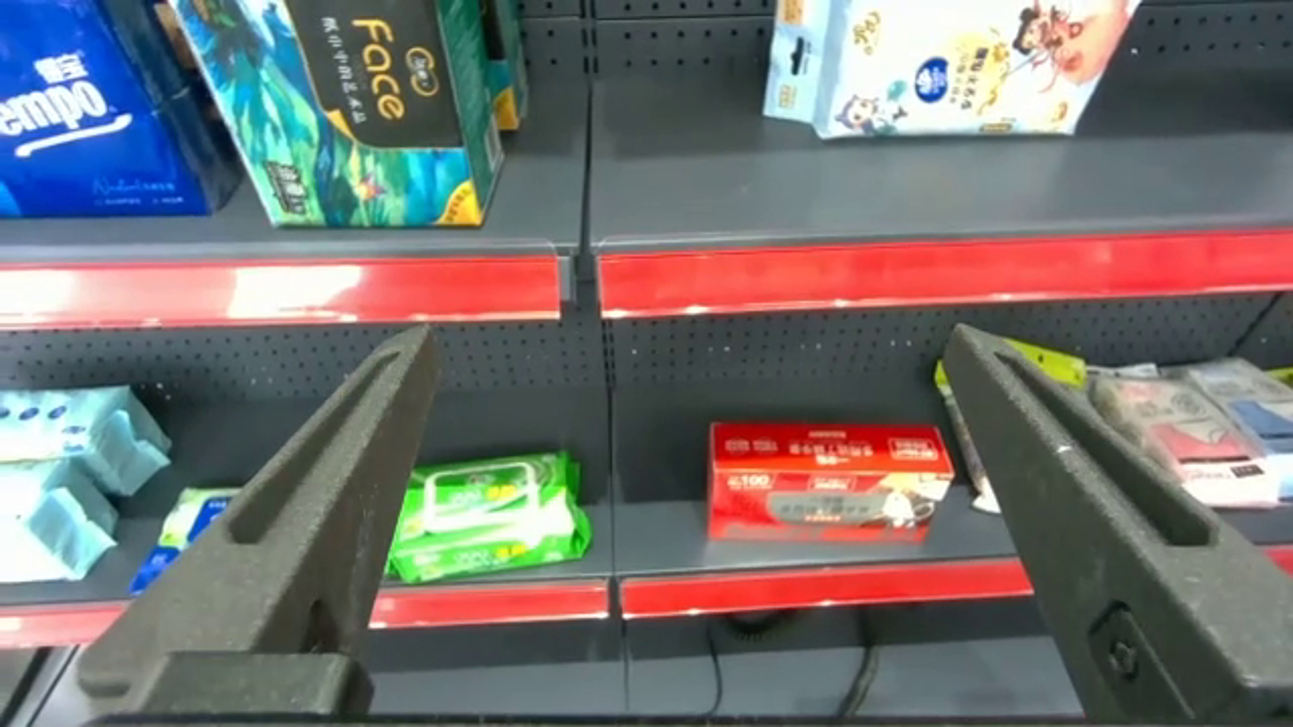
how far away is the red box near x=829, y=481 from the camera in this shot 65.9 centimeters
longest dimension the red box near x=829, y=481 24.0 centimeters
